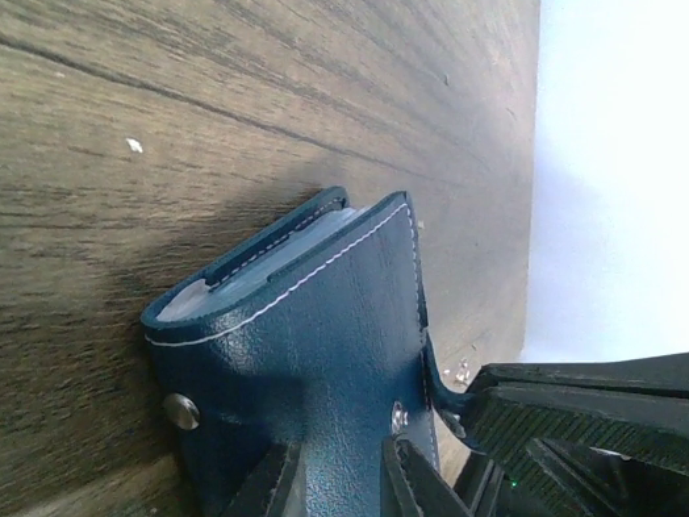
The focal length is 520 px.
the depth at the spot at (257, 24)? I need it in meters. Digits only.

0.106

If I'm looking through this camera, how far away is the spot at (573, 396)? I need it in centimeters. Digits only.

11.8

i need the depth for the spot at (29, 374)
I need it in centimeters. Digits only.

6.3

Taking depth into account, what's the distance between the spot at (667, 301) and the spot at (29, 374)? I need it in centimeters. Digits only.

72.2

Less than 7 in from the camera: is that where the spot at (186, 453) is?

yes

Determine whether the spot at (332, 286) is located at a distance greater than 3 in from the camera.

yes

